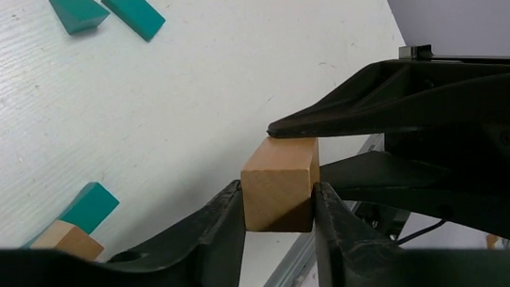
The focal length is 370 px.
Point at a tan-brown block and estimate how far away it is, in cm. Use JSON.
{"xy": [278, 178], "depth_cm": 13.0}
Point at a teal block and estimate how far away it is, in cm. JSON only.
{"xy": [124, 1], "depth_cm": 31.9}
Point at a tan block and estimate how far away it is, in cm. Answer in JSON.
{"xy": [63, 236], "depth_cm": 22.3}
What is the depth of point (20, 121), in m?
0.272
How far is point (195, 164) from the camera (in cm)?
37.0
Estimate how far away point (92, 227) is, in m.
0.280
